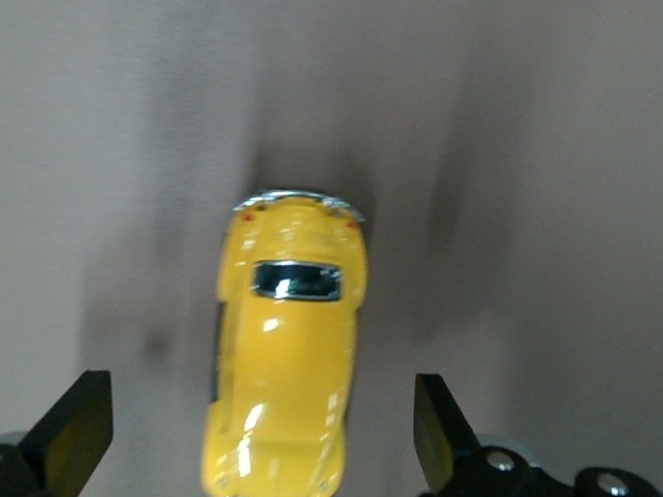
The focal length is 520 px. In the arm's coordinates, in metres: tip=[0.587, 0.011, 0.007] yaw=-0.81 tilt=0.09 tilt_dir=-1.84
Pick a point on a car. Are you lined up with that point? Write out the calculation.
Car: pixel (287, 345)
Spot straight below the gripper: (264, 385)
Offset right in the picture ≈ 0.007 m
Offset up in the picture ≈ 0.022 m
Picture right, in the arm's axes = (cos(yaw), sin(yaw)) = (cos(-0.81), sin(-0.81)) = (0.689, -0.724)
Picture up, in the arm's axes = (-sin(yaw), cos(yaw)) = (0.724, 0.689)
Move = offset right × picture right + offset up × picture up = 0.007 × (0.689, -0.724) + 0.022 × (0.724, 0.689) = (0.021, 0.010) m
Goal = tip + move = (0.587, 0.011) + (0.021, 0.010) = (0.608, 0.021) m
Distance to move = √(0.021² + 0.010²) = 0.023 m
Lined up (within 0.02 m)? 0.023 ≥ 0.02, so no
